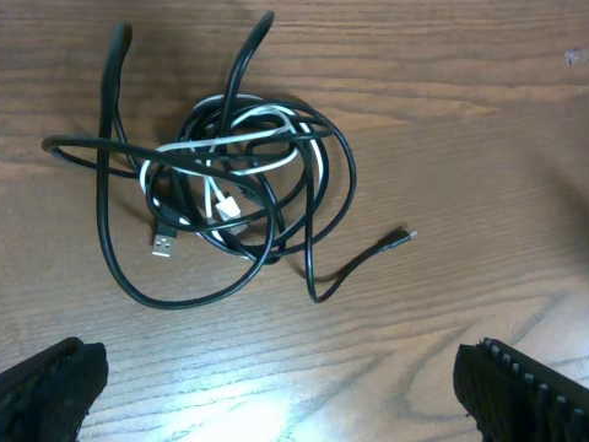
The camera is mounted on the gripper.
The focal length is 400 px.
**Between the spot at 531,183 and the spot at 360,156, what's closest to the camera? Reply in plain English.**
The spot at 360,156, I think.

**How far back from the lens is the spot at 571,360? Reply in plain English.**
The spot at 571,360 sits about 37.5 cm away.

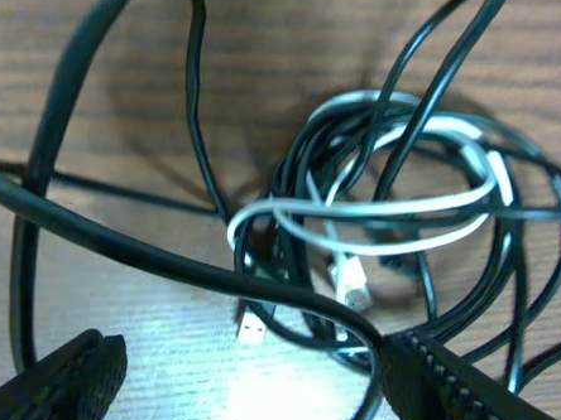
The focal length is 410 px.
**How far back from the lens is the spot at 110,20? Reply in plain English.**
The spot at 110,20 sits about 17.5 cm away.

